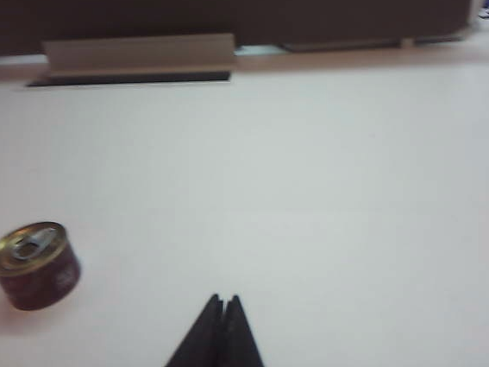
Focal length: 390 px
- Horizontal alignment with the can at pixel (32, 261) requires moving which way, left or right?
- Left.
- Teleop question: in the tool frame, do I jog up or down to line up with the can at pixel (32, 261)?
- Down.
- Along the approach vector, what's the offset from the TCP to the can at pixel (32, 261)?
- Roughly 13 cm.
